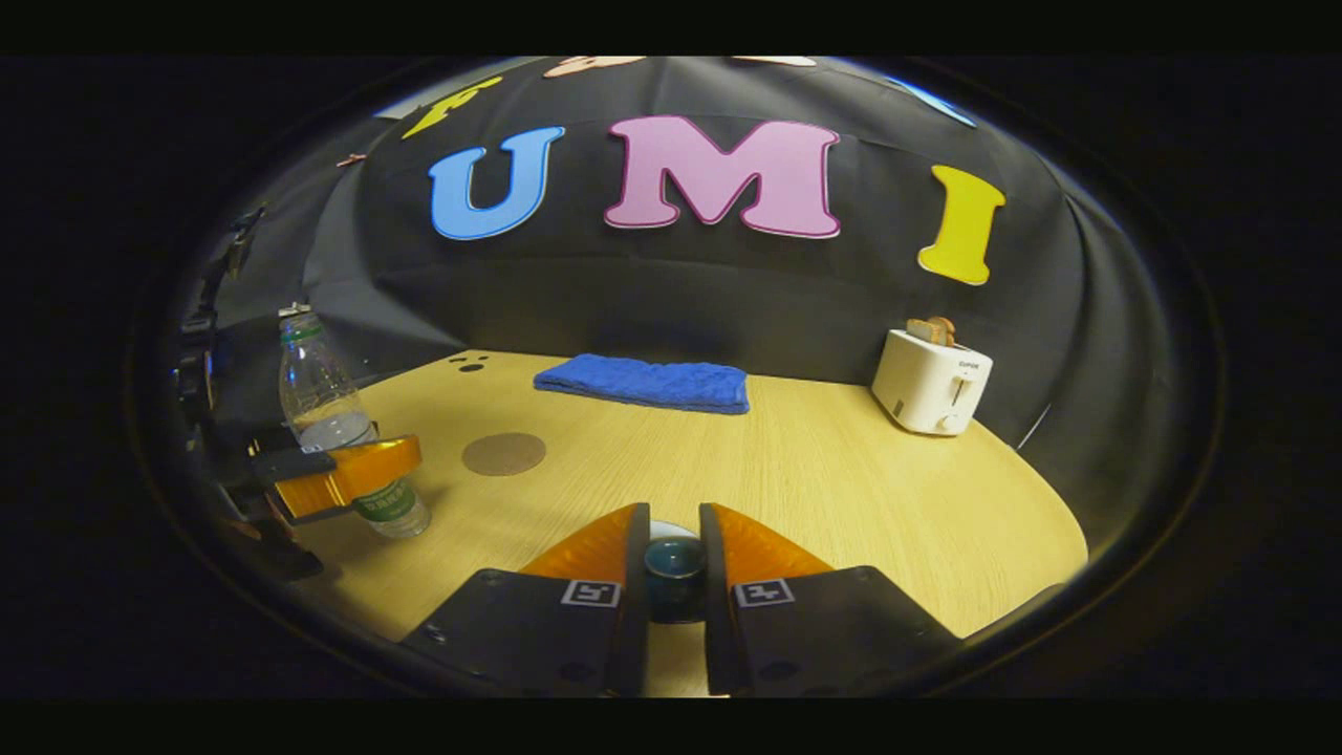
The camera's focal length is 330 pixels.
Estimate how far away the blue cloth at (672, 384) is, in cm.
55.9
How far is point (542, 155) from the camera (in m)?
0.460
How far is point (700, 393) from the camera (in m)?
0.513
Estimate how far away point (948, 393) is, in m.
0.365
